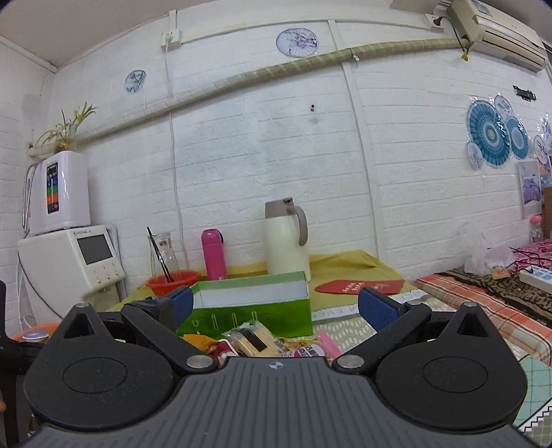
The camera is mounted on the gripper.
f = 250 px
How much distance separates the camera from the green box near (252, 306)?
It's about 41 cm away.
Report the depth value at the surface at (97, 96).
It's about 88 cm away.
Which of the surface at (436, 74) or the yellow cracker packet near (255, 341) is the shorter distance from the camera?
Should be the yellow cracker packet near (255, 341).
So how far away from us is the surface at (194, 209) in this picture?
Somewhere near 88 cm.
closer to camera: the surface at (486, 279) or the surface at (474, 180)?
The closer one is the surface at (486, 279).
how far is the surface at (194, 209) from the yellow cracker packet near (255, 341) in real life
It comes to 63 cm.
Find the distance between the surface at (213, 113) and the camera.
Its depth is about 86 cm.
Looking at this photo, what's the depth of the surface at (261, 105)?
86 cm, roughly.
